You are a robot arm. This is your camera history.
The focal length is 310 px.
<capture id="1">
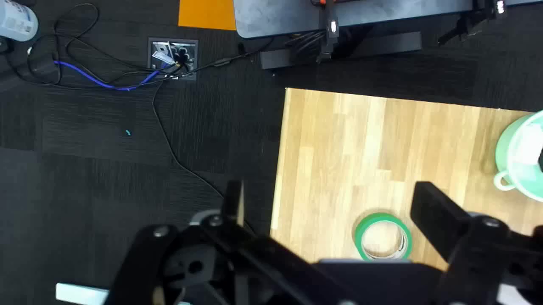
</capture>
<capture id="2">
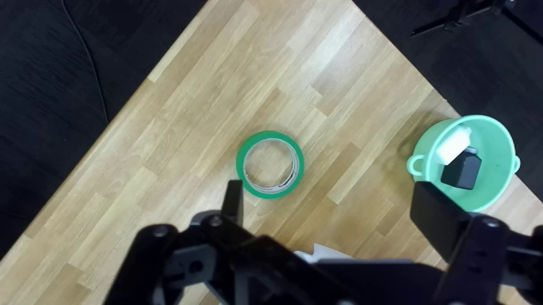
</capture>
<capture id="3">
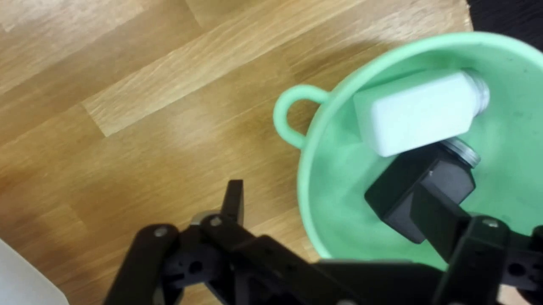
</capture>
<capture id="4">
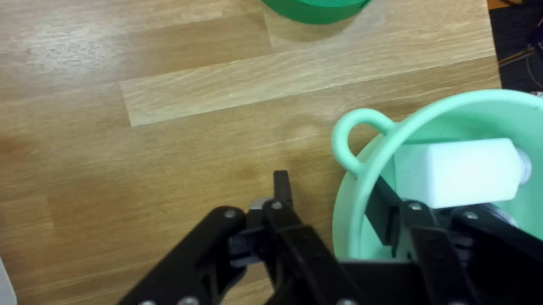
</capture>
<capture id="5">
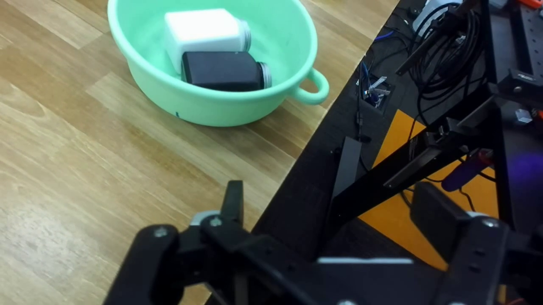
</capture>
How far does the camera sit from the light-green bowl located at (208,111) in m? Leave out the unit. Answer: 0.2
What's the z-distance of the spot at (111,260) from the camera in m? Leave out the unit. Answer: 0.2
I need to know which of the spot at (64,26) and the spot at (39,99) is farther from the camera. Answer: spot at (64,26)
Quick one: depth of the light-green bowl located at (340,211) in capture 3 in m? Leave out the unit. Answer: 0.2
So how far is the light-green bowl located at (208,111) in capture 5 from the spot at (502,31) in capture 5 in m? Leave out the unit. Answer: 0.5
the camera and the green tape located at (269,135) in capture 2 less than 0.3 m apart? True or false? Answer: False
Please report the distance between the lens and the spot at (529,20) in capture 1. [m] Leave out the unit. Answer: 1.2
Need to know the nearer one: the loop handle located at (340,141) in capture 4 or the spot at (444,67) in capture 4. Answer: loop handle located at (340,141) in capture 4
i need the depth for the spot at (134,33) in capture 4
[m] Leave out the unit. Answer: 0.2
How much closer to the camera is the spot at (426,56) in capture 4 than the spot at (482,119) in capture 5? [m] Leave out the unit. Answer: 0.2
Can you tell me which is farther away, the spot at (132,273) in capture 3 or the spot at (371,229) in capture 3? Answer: spot at (371,229) in capture 3
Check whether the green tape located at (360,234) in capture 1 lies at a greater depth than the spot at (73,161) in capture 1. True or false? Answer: False
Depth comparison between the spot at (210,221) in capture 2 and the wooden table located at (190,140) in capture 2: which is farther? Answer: wooden table located at (190,140) in capture 2
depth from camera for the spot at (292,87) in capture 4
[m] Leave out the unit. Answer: 0.2
